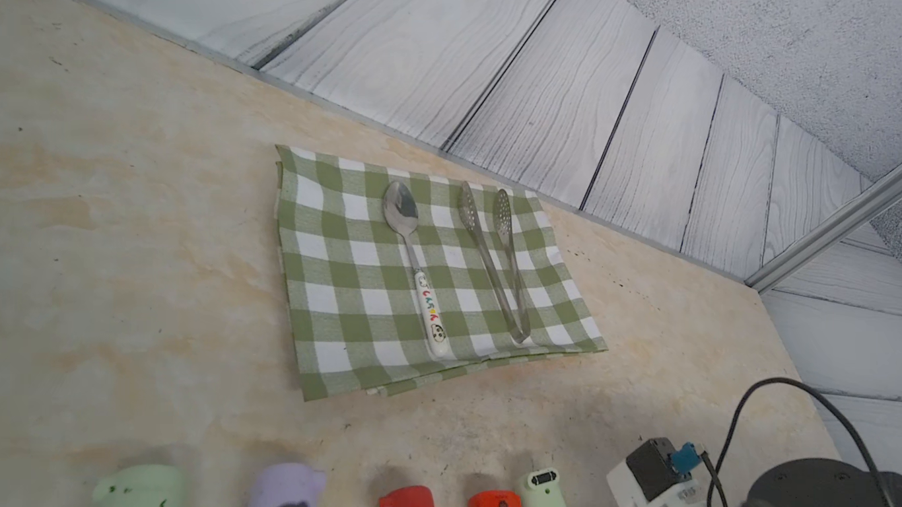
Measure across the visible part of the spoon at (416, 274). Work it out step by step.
Physical size ≈ 17.6 cm
Opposite edges: (393, 180), (437, 360)
Size in the image = sqrt((437 - 393)^2 + (360 - 180)^2) = 185 px
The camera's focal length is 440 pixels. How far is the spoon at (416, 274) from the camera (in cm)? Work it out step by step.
Distance = focal length * physical size / size in the image = 440 * 17.6 / 185 = 41.9 cm
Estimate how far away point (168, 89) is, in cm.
39.7
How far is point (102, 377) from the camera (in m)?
0.262
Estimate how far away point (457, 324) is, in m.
0.414
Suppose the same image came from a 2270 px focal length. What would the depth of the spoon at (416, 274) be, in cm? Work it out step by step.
Distance = focal length * physical size / size in the image = 2270 * 17.6 / 185 = 216.0 cm
